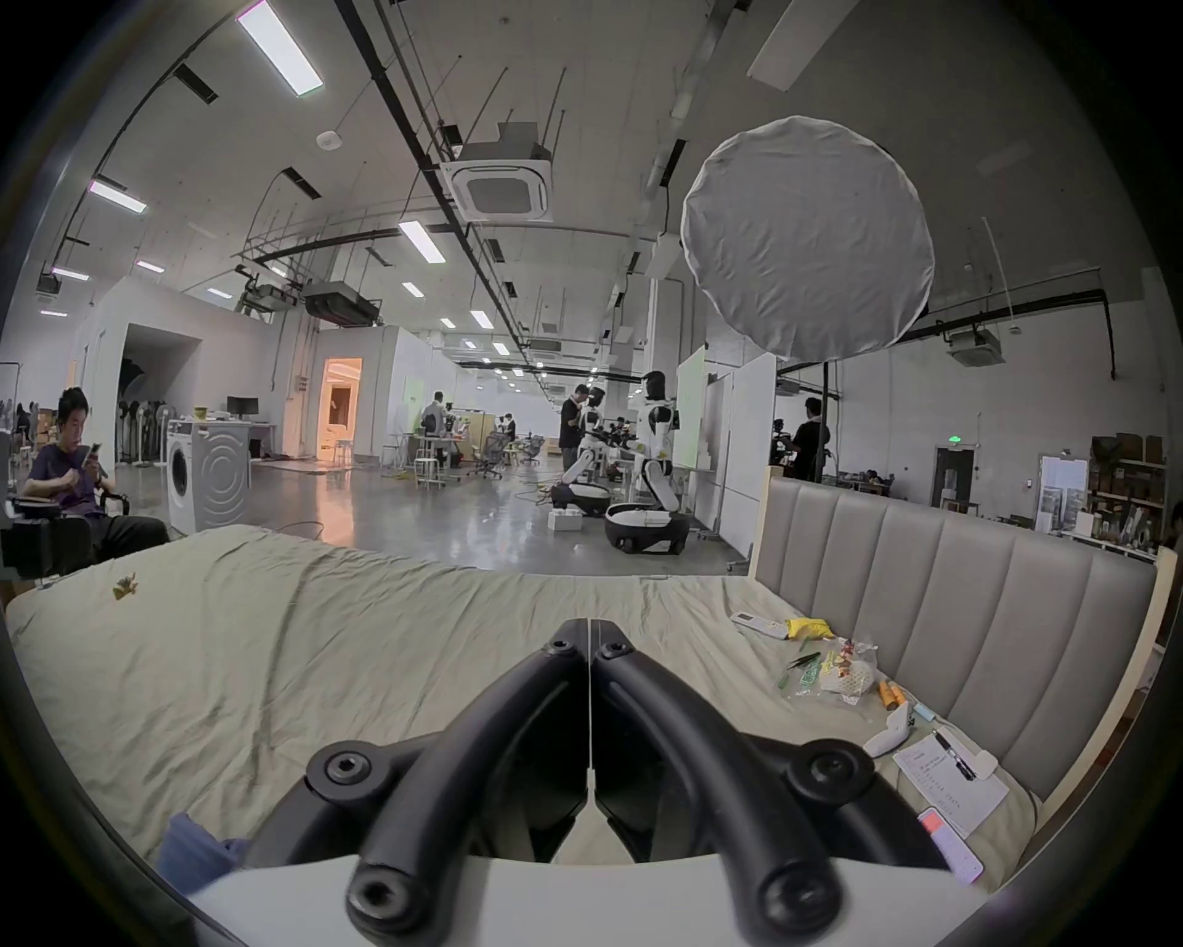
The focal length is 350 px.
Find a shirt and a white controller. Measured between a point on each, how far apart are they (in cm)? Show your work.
Shirt: pixel (569, 435), depth ~ 470.3 cm
White controller: pixel (774, 629), depth ~ 69.6 cm
Offset in the image plane ~ 115.3 cm
Depth offset = 470.3 - 69.6 = 400.7 cm
Distance = sqrt(offset in the image plane**2 + depth offset**2) = sqrt(115.3**2 + 400.7**2) = 417.0 cm
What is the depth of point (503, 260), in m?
6.365
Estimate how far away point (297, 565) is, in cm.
73.0
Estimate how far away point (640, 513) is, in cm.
293.2
